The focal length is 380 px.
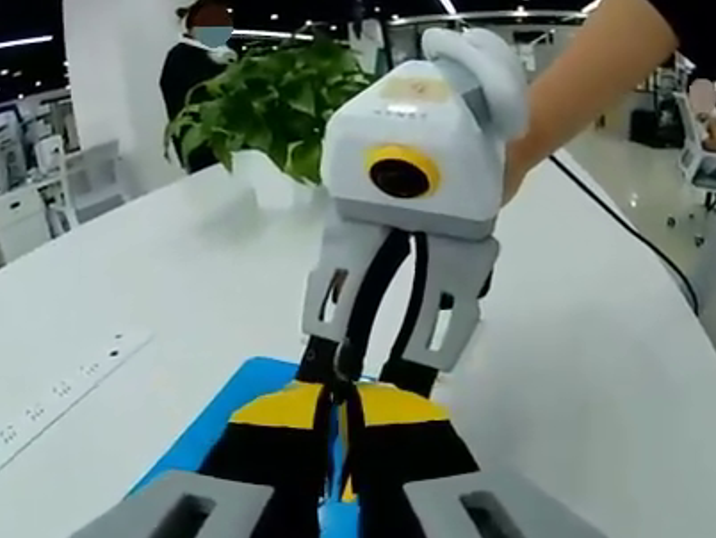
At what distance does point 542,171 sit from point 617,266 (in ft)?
1.470

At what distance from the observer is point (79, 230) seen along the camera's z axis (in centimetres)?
74.3

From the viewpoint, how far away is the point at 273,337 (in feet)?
1.173

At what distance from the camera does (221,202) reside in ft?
2.626

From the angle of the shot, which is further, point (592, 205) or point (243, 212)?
point (243, 212)

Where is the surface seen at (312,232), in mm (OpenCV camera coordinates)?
(-71, -57, 584)

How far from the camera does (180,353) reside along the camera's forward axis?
0.338 m

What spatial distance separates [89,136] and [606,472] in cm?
377.2

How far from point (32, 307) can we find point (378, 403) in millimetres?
598

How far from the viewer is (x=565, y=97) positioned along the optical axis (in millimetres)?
196

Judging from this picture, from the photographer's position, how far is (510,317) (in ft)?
1.116

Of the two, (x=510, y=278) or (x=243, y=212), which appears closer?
(x=510, y=278)

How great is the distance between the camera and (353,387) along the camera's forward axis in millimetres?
117

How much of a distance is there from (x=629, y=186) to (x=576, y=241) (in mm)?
3401

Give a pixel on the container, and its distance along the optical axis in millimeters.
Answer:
[211,428], 207 millimeters

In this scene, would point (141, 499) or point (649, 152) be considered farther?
point (649, 152)

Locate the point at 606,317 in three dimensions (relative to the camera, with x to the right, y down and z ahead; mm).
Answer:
(243, 57, 309)

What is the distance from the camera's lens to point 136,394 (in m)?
0.283
